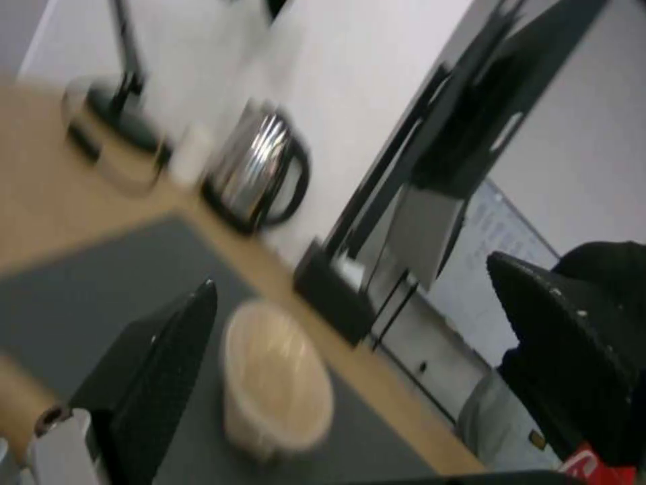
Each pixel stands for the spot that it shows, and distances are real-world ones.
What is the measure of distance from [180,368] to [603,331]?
10.6 cm

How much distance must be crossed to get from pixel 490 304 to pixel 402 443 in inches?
93.84

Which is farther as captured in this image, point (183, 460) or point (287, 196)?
point (287, 196)

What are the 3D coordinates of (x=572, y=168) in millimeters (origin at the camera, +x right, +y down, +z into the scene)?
(1937, -445, 2506)

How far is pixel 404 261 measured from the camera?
6.765 feet

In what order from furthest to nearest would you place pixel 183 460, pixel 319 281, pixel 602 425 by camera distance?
1. pixel 319 281
2. pixel 183 460
3. pixel 602 425

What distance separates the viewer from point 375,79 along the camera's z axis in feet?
2.601

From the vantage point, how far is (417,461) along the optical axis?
2.090ft

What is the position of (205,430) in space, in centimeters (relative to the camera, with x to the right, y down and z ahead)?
(-11.6, 13.8, 32.6)

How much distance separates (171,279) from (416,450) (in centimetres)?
53.5

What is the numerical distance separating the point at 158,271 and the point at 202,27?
0.566 meters

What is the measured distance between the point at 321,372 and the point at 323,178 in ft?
1.555

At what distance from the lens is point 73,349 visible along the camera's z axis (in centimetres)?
27.7

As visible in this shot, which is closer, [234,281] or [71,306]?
[71,306]

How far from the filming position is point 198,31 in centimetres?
80.7

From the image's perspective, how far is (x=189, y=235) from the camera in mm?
583

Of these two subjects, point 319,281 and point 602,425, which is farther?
point 319,281

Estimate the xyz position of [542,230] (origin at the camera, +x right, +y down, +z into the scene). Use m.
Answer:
(1.750, -0.092, 2.580)

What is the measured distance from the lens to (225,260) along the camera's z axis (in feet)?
2.048

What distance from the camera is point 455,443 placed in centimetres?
89.8

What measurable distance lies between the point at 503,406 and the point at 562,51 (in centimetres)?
84.7

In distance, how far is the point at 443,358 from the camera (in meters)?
2.943

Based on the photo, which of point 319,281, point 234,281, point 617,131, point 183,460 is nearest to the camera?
point 183,460
